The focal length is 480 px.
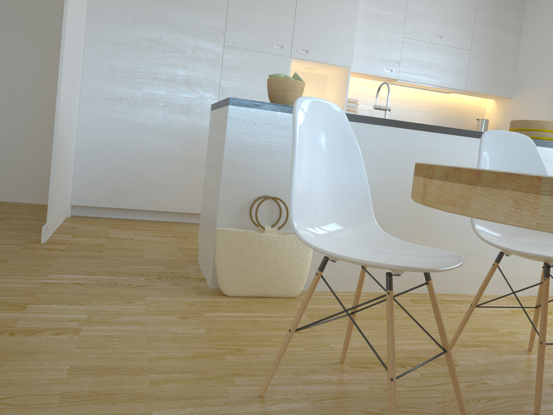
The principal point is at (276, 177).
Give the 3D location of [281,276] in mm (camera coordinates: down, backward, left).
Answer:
(481, -2322, -22)

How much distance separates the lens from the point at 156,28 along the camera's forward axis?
3911mm

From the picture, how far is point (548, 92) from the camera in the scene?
4.72 meters

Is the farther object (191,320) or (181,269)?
(181,269)

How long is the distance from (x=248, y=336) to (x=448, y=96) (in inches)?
173

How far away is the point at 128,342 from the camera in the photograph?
1661mm

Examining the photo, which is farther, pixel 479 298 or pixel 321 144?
pixel 479 298

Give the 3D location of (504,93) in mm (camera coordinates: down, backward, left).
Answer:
(-905, -5145, -2456)

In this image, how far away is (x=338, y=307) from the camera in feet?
7.56

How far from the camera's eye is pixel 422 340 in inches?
78.4

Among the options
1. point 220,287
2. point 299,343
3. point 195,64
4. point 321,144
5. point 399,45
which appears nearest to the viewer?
point 321,144

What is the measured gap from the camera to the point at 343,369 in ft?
5.37

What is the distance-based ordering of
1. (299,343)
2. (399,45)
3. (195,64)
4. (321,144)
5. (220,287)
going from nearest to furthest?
1. (321,144)
2. (299,343)
3. (220,287)
4. (195,64)
5. (399,45)

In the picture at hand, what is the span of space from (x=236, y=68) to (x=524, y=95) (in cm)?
308

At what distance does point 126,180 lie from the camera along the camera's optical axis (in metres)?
3.95

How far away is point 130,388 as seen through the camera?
1364 mm

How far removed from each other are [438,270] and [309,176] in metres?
0.46

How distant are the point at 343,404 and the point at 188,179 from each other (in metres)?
2.92

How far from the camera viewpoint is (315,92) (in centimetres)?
495

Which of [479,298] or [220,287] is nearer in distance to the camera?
[479,298]

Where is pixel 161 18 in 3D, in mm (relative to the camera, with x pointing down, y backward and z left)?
(-1298, -3914, 944)

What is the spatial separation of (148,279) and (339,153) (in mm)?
1342

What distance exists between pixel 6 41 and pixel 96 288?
300 centimetres
